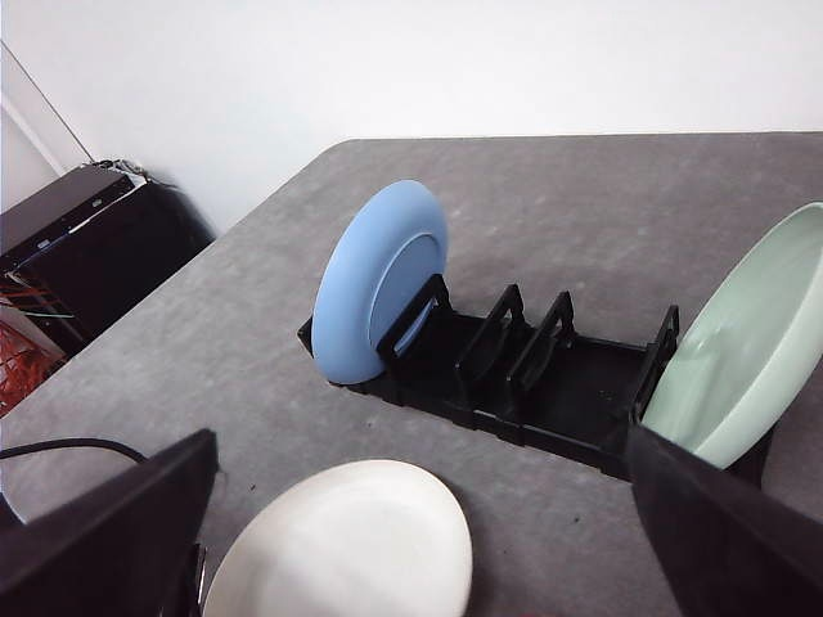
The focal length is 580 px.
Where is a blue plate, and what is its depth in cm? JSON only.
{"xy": [373, 277], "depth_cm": 46.8}
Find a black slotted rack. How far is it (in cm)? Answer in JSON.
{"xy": [516, 384], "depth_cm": 45.0}
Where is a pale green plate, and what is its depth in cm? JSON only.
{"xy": [751, 342], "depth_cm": 41.0}
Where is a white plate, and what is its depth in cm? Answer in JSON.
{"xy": [341, 545], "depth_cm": 46.7}
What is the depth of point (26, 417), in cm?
77.7
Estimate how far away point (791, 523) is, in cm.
8.0
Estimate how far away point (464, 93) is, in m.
0.900
